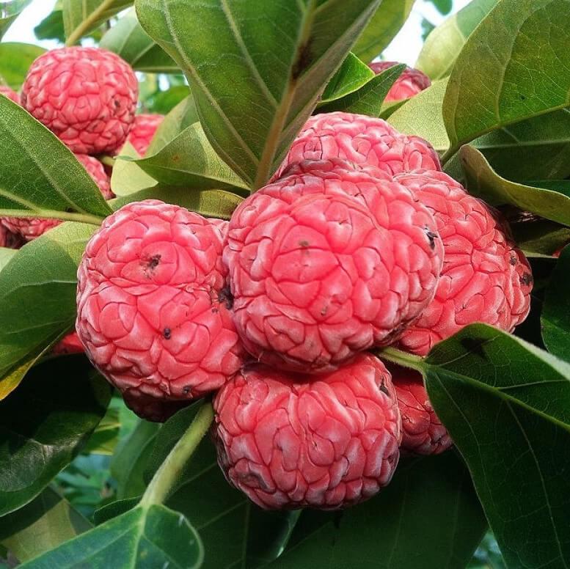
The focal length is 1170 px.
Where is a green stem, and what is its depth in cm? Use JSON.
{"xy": [178, 457], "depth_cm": 34.0}
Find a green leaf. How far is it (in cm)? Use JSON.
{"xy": [396, 524], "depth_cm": 41.2}
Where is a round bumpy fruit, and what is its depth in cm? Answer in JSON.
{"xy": [329, 265], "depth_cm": 32.0}
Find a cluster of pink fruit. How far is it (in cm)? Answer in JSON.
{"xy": [291, 298], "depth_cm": 32.0}
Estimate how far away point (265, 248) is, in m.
0.33
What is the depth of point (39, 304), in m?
0.40
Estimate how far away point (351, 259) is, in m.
0.32
